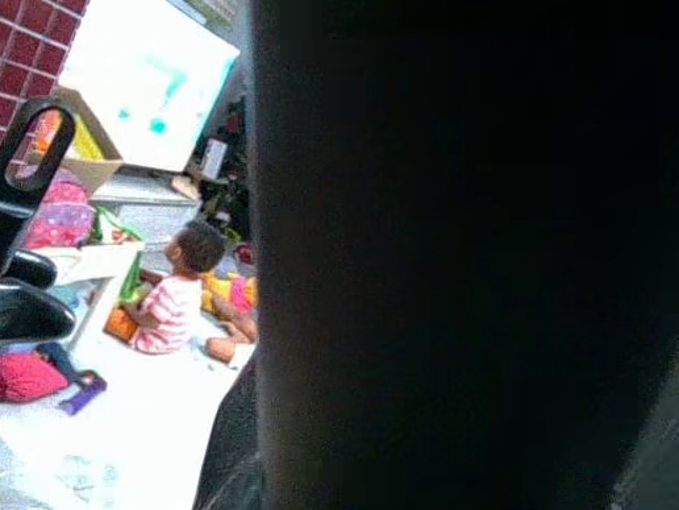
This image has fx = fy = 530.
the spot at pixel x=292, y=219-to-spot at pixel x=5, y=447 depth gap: 1.03 m.
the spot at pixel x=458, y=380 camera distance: 0.06 m.
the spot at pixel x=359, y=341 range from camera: 0.06 m.
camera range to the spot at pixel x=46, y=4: 0.75 m.
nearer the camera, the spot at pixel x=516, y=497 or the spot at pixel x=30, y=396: The spot at pixel x=516, y=497.
